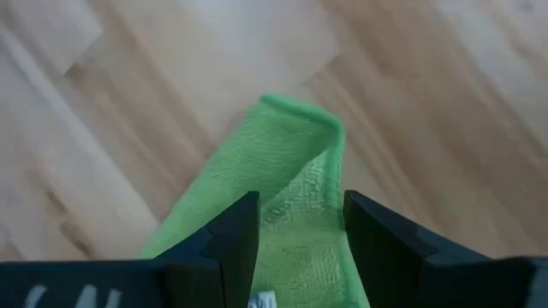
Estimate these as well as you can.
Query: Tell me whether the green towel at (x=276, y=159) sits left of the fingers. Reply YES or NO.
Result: YES
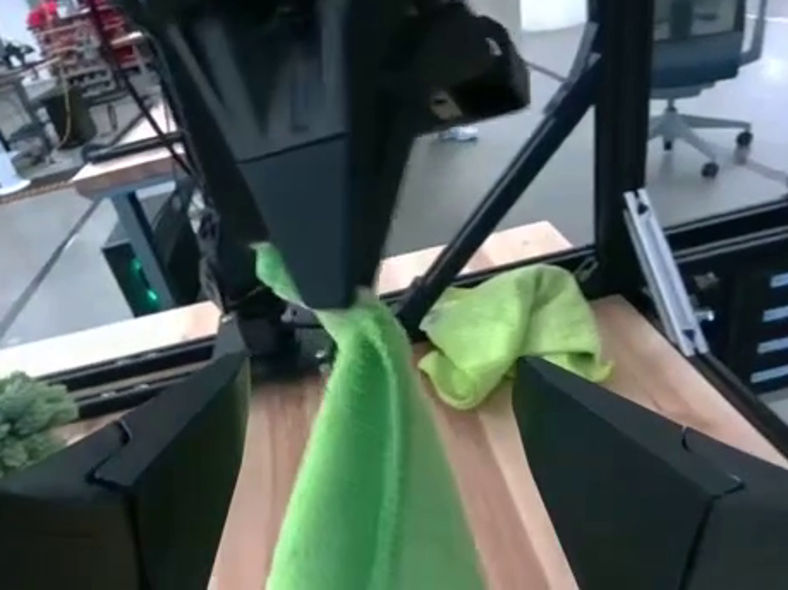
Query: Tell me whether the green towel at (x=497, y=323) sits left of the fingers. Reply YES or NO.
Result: NO
